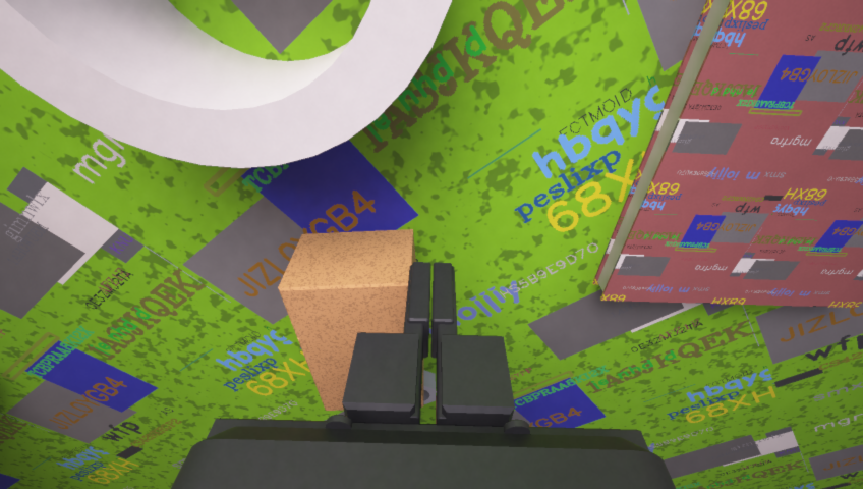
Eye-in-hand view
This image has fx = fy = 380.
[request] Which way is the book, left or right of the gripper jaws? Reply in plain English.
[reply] Compared with the jaws, the book is off to the right.
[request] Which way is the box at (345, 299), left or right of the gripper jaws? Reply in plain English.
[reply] Compared with the jaws, the box is off to the left.
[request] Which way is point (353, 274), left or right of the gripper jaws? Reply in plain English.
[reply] Compared with the jaws, point (353, 274) is off to the left.
